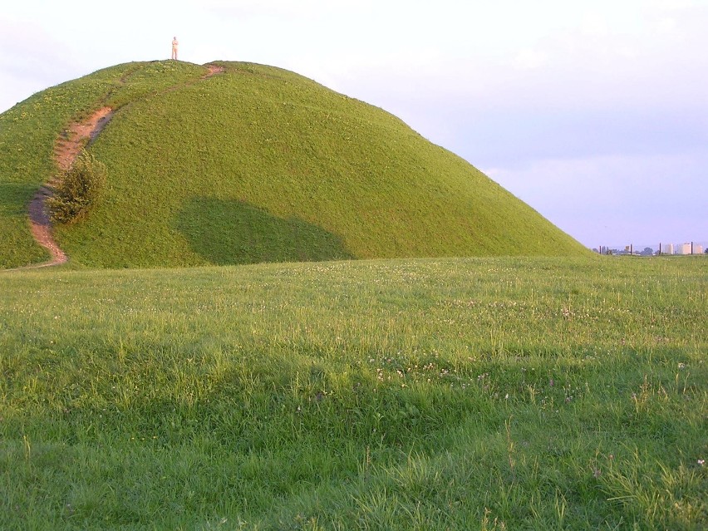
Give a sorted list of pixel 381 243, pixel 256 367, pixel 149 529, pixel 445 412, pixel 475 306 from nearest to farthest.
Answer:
pixel 149 529 < pixel 445 412 < pixel 256 367 < pixel 475 306 < pixel 381 243

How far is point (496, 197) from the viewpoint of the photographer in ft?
183

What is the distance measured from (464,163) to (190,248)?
3954 centimetres

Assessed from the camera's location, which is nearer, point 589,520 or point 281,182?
point 589,520

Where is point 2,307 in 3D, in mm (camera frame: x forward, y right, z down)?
(12023, -7910, 955)

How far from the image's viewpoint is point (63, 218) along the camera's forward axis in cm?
3594

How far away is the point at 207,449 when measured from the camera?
226 inches

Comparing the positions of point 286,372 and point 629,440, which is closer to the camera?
point 629,440

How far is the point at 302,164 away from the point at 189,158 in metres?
9.99

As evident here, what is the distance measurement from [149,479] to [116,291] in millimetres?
11422

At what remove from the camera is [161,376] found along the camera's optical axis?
702cm

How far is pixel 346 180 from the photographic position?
160 feet

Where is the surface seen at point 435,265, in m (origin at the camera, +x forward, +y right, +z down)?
(21.98, 3.37, 0.00)

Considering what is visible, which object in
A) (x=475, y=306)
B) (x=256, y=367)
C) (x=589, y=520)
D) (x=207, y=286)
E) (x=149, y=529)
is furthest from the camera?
(x=207, y=286)

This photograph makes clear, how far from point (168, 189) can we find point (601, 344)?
40503mm

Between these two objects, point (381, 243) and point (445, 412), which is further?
point (381, 243)

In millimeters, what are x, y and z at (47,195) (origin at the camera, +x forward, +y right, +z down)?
(38781, -22252, -5072)

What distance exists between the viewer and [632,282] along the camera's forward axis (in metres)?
14.2

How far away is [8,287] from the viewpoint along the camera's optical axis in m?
17.4

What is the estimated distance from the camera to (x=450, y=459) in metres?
4.49

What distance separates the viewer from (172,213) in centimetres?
4028

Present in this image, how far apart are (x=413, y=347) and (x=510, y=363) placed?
1.37 metres

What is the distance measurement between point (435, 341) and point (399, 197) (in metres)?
41.2
